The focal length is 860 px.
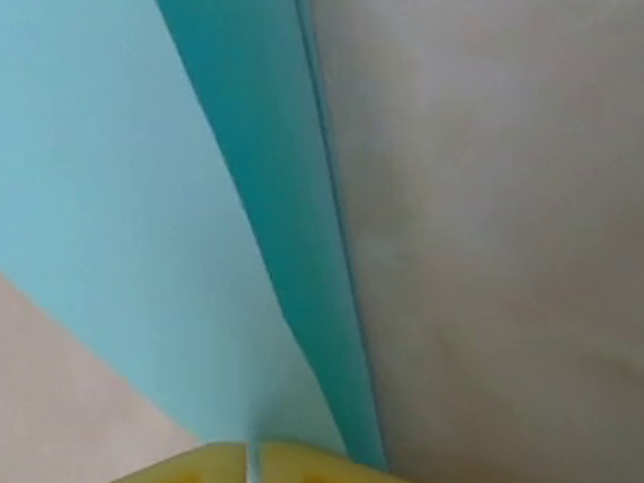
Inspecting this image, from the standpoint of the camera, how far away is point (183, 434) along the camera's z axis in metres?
0.105

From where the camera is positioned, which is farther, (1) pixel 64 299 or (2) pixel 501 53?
(1) pixel 64 299

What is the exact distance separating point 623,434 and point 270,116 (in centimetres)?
4.2

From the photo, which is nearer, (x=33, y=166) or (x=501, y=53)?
(x=501, y=53)

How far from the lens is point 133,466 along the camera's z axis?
0.110 meters

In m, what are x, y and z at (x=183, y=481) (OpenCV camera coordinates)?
(-0.013, 0.022, 0.082)

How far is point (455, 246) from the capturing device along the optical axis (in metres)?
0.082

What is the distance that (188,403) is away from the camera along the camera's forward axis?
98mm

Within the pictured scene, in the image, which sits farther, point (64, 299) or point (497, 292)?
point (64, 299)

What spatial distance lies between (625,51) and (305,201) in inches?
1.23

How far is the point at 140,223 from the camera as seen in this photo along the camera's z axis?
0.092 meters

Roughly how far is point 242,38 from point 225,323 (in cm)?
3.0

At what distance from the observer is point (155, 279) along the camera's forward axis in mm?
93

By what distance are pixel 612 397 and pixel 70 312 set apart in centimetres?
6.1

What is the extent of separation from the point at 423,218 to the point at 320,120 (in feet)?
0.044

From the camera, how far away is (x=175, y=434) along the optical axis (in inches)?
4.15

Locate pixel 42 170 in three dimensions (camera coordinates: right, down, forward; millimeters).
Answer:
(-32, -8, 96)

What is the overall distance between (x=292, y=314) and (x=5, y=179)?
4.0 cm

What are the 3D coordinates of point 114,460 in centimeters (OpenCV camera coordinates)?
(-2.7, 2.8, 11.1)

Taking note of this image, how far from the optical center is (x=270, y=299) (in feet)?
0.285

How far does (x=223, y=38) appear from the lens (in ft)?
0.264
